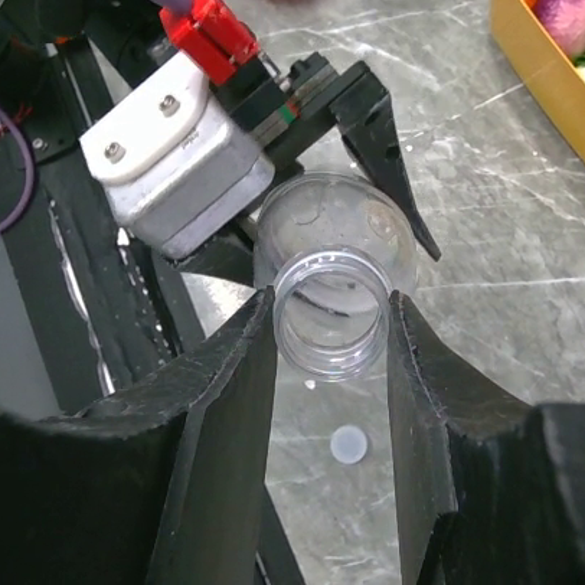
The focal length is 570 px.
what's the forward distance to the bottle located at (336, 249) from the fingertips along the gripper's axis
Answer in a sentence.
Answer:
To be level with the bottle located at (336, 249), the gripper must still advance 1.7 cm.
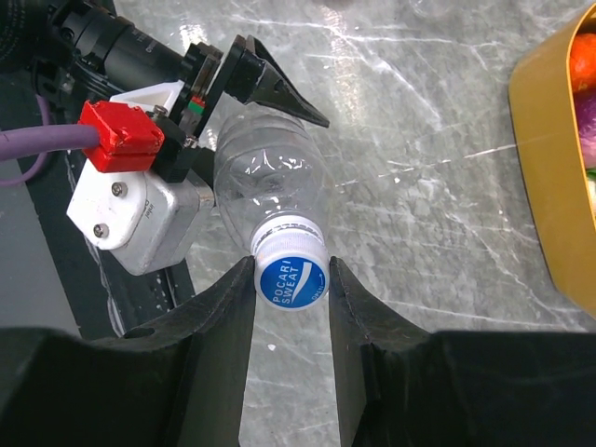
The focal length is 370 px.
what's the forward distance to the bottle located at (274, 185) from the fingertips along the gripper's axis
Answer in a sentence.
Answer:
To be level with the bottle located at (274, 185), the gripper must still advance 4.0 cm.
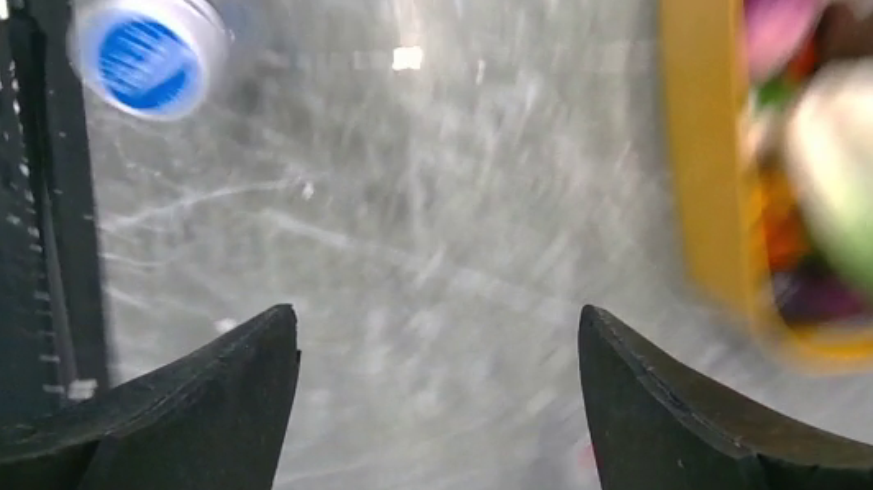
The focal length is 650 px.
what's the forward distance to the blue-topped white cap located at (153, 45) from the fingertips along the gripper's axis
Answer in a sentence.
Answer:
To be level with the blue-topped white cap located at (153, 45), the gripper must still advance 5.7 cm.
